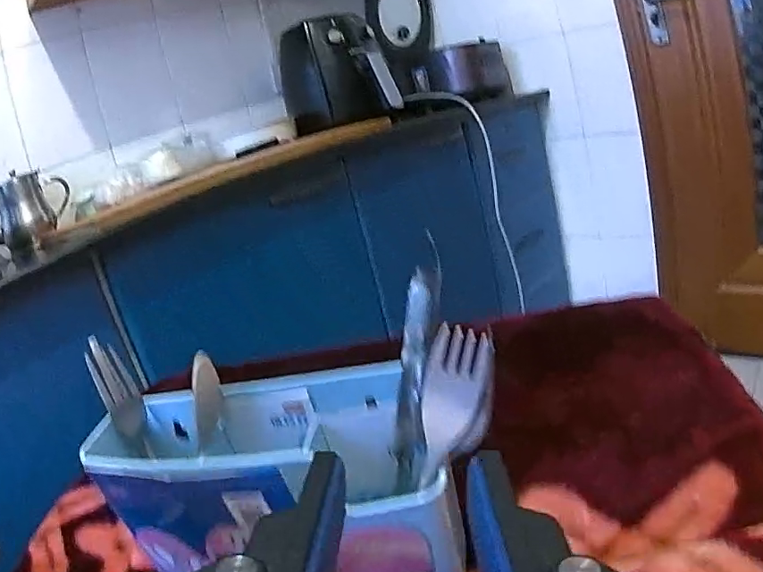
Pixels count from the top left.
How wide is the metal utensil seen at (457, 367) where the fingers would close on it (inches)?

about 1.0 in

